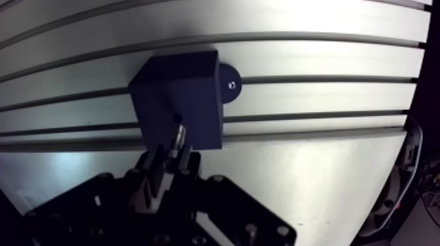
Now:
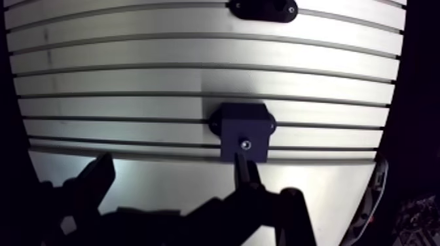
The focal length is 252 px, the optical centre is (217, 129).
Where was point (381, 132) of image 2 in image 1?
[413, 86]
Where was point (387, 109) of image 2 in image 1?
[422, 51]
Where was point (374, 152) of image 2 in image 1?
[404, 117]
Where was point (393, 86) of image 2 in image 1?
[429, 14]
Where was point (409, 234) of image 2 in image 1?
[432, 196]
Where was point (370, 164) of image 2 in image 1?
[399, 134]
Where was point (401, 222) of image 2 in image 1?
[424, 182]
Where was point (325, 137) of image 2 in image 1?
[327, 96]
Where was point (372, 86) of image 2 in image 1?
[396, 12]
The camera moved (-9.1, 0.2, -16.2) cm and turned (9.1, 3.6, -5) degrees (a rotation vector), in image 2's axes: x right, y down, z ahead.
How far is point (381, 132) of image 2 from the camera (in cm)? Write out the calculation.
Match in image 1: (413, 86)
Lens distortion: too large to triangulate
Depth ≈ 44.2 cm
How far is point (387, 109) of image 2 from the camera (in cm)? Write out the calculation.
Match in image 1: (422, 51)
Lens distortion: too large to triangulate
Depth ≈ 42.0 cm
